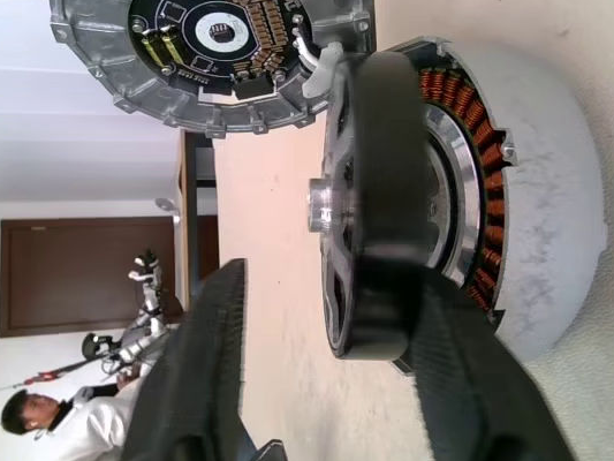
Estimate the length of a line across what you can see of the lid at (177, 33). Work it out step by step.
Real size: about 9.1 cm
Edge pixels: (54, 33), (373, 33)
Apparent size = 373 - 54 = 319 px
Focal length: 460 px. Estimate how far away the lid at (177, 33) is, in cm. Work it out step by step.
Distance = focal length * real size / apparent size = 460 * 9.1 / 319 = 13.1 cm
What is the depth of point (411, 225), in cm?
7.8
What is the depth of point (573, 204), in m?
0.09
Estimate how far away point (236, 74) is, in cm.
15.2
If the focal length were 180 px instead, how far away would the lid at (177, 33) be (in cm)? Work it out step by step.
Distance = focal length * real size / apparent size = 180 * 9.1 / 319 = 5.1 cm
